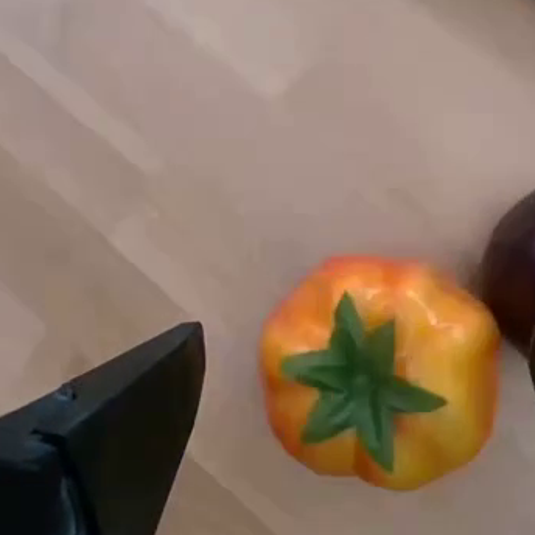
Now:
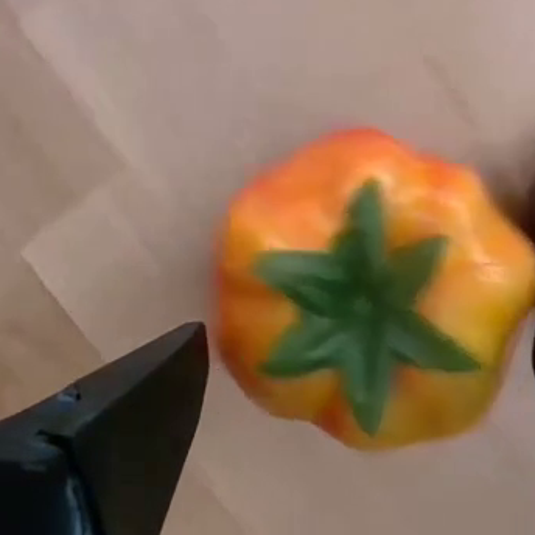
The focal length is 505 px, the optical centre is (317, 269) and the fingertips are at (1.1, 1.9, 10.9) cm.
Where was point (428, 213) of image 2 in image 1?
[389, 304]
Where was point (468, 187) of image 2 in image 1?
[418, 277]
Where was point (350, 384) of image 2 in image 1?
[365, 437]
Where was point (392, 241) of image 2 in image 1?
[366, 330]
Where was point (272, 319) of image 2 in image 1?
[302, 402]
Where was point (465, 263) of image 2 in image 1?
[425, 331]
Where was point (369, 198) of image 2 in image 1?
[346, 305]
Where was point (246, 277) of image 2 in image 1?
[280, 376]
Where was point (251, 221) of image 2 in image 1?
[275, 338]
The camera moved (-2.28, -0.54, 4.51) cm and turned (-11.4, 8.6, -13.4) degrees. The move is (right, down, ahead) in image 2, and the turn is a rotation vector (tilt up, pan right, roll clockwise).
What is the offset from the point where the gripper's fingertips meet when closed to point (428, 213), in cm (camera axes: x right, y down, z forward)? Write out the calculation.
In image 1: (389, 304)
Lens distortion: small
Without the rotation = (389, 304) rotated by (11.4, -8.6, 13.4) degrees = (315, 211)
Parallax in x = 315 - 428 = -113 px
Pixels from centre = 315 - 317 = -2 px
Depth = (focal length * move right - pixels from centre * move ahead) / parallax = (505 * (-2.28) - (-2) * 4.51) / (-113) = (-1151.4 - (-9.02)) / (-113) = -1142.38 / (-113) = 10.1 cm
Right of the camera = (x - centre x) * depth / focal length = (428 - 317) * 10.1 / 505 = 2.2 cm
Down from the camera = (y - centre y) * depth / focal length = (213 - 269) * 10.1 / 505 = -1.1 cm
From the fingertips = (right, down, depth) - fingertips = (2.2, -1.1, 10.1) - (1.1, 1.9, 10.9) = (1.1, -3.0, -0.8) cm
Would the fingertips close on that exact spot? no
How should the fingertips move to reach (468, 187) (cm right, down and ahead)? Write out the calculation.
In image 1: (418, 277)
Lens distortion: small
Without the rotation = (418, 277) rotated by (11.4, -8.6, 13.4) degrees = (349, 191)
Parallax in x = 349 - 468 = -119 px
Pixels from centre = 349 - 317 = 32 px
Depth = (focal length * move right - pixels from centre * move ahead) / parallax = (505 * (-2.28) - 32 * 4.51) / (-119) = (-1151.4 - 144.32) / (-119) = -1295.72 / (-119) = 10.9 cm
Right of the camera = (x - centre x) * depth / focal length = (468 - 317) * 10.9 / 505 = 3.3 cm
Down from the camera = (y - centre y) * depth / focal length = (187 - 269) * 10.9 / 505 = -1.8 cm
From the fingertips = (right, down, depth) - fingertips = (3.3, -1.8, 10.9) - (1.1, 1.9, 10.9) = (2.2, -3.7, 0.0) cm
Would the fingertips close on that exact spot? no
